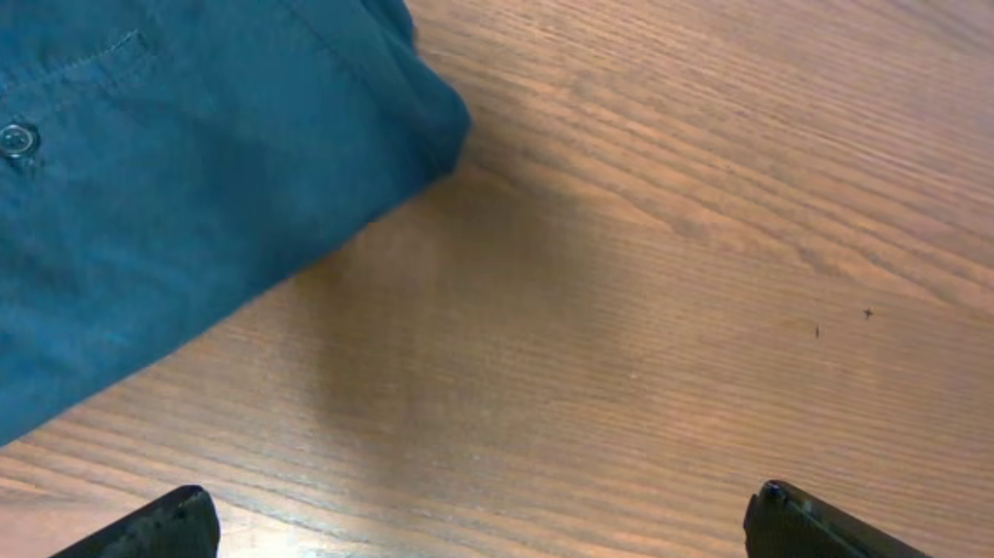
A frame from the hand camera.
Determine the axial distance between the fingertips and the button at (14, 141). Use centimeters. Roughly is fine. Leave out the unit. Answer: 16
Which horizontal and vertical shift centers the end effector on the button at (14, 141)? Use centimeters. Roughly is fine. Leave out the unit. Positive means right and down. Answer: (-19, -4)
